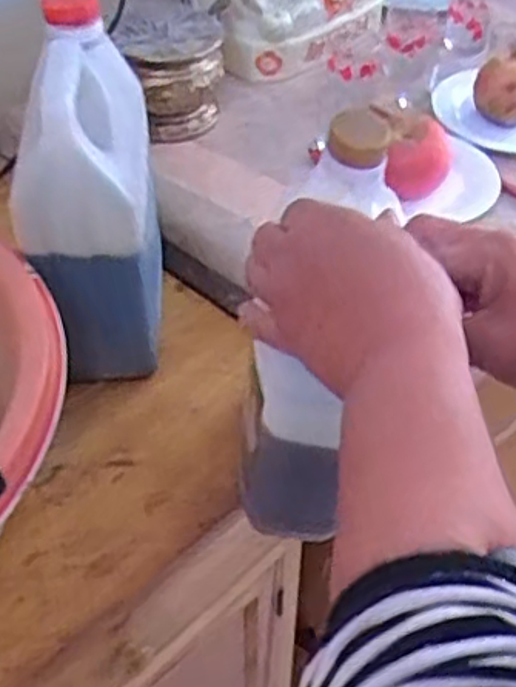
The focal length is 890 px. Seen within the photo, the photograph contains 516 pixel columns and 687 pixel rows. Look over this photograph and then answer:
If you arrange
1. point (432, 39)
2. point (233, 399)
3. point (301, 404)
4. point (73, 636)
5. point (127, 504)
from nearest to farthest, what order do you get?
point (301, 404) → point (73, 636) → point (127, 504) → point (233, 399) → point (432, 39)

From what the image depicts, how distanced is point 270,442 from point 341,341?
152mm

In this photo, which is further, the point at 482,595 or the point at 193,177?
the point at 193,177

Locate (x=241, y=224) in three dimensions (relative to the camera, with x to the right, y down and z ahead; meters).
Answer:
(-0.014, -0.103, 0.793)

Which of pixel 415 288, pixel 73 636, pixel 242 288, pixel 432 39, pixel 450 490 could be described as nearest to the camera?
pixel 450 490

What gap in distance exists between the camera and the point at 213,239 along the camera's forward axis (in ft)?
2.617

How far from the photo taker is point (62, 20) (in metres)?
0.607

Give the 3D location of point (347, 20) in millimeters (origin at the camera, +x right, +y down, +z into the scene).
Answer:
(97, -343, 976)

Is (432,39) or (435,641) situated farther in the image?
(432,39)

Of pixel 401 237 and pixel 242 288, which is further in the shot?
pixel 242 288

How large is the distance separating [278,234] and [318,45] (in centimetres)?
59.2

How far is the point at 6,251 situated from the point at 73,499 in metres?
0.171

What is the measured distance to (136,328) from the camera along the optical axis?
0.670 m

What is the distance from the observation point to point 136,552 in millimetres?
590

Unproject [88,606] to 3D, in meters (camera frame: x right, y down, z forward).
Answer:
(-0.105, 0.164, 0.558)

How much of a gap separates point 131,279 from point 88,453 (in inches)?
5.06

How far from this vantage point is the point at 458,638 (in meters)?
0.230

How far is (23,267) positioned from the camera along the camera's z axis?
58.7 centimetres

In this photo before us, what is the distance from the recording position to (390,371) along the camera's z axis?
1.084 ft

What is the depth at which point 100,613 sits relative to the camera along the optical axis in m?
0.557

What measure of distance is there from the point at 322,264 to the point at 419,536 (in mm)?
153

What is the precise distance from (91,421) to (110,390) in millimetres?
32

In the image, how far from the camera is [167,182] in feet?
2.682
